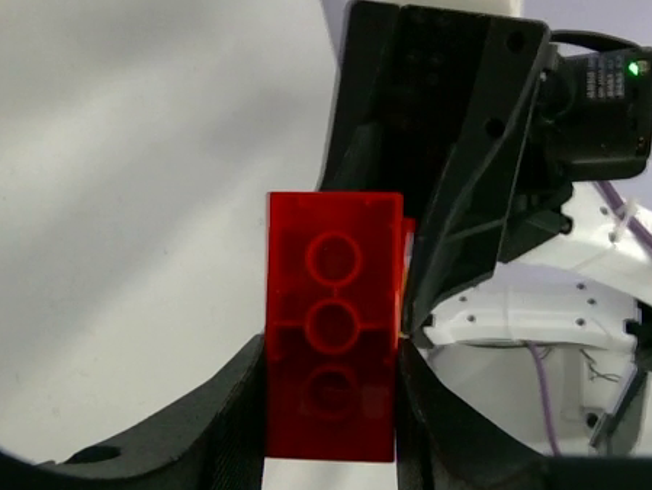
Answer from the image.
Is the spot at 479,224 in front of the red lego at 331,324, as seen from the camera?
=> No
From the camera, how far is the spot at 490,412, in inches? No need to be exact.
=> 48 in
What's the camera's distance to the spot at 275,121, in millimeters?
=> 614 mm
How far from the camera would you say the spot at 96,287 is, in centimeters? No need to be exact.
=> 40 cm
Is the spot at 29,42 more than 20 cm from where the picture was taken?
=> Yes
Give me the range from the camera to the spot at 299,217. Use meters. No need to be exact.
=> 0.13 m
